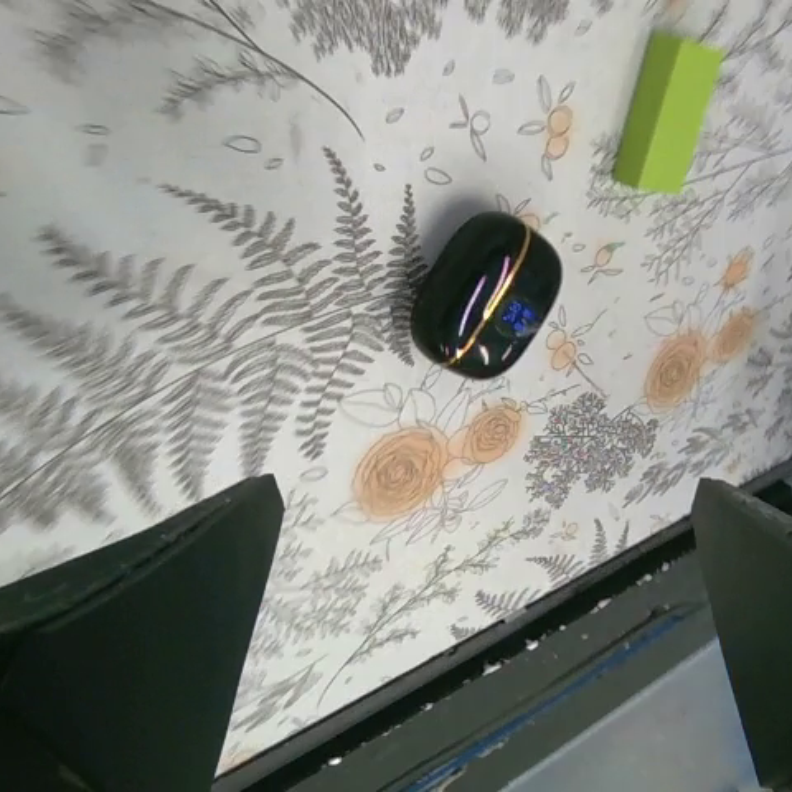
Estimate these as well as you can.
- the glossy black charging case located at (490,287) ahead of fingertips along the gripper's pointing direction: 84 mm
